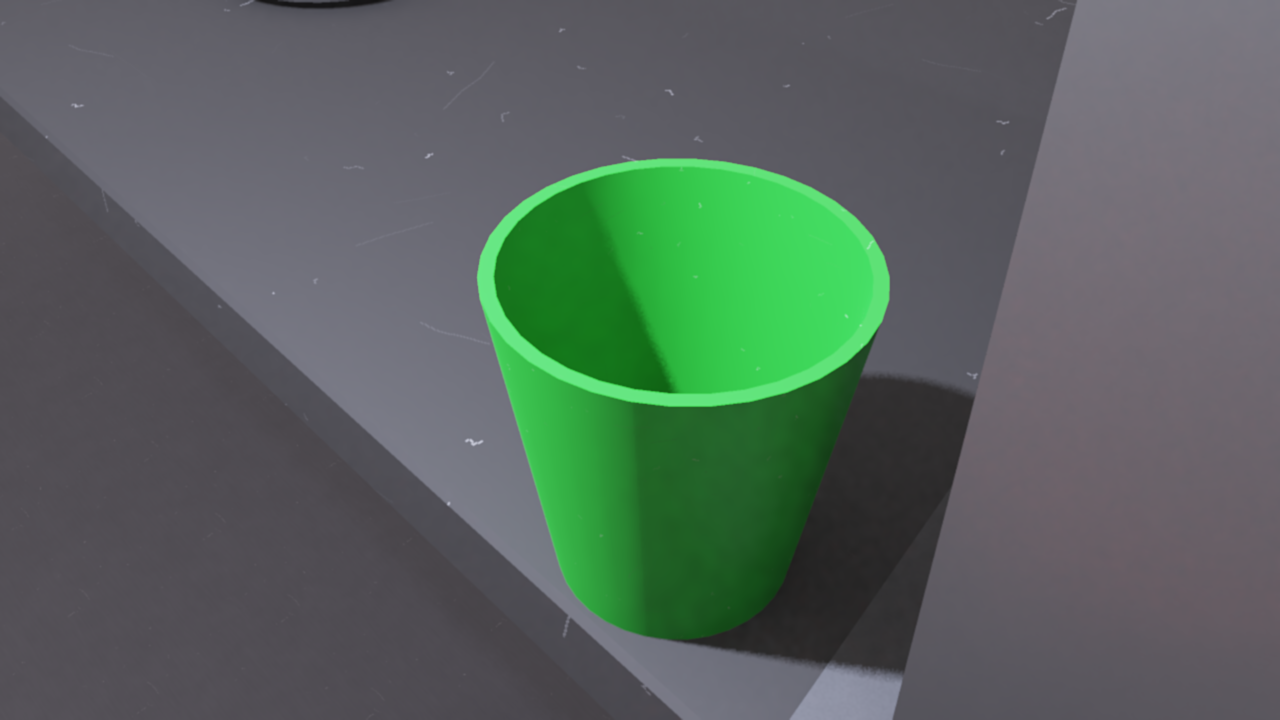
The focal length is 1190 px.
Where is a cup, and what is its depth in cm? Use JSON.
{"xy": [680, 319], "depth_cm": 28.3}
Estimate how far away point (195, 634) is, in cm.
138.4
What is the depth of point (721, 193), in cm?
26.4
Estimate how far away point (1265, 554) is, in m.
0.166
